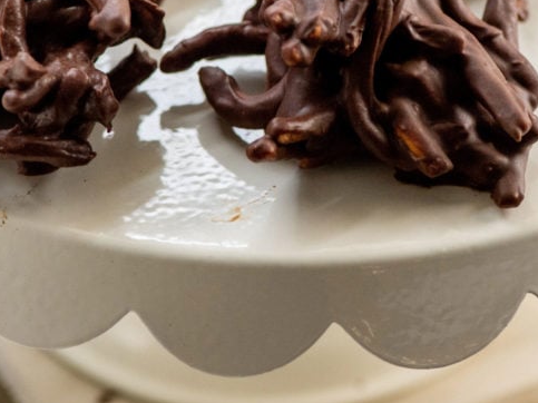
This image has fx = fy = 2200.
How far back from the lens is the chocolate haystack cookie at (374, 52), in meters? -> 0.332 m
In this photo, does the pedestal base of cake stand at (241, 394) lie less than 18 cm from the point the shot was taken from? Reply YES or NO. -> NO
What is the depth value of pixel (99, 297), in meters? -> 0.337 m
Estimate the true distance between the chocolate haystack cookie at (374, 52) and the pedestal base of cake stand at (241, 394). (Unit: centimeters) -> 9.5 cm
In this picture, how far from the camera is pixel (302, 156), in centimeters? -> 33.8 cm
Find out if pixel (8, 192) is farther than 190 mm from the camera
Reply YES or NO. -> YES
